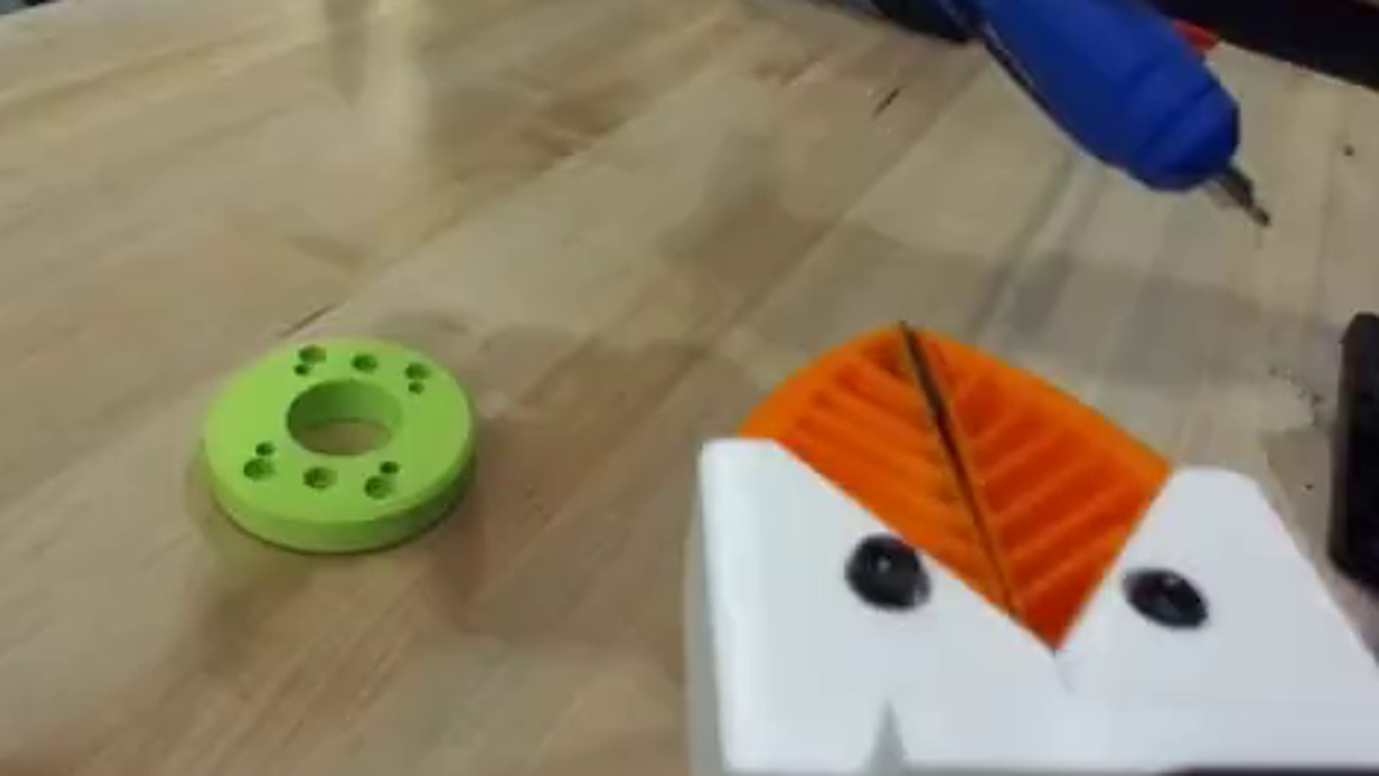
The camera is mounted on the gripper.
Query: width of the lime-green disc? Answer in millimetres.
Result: 85 mm
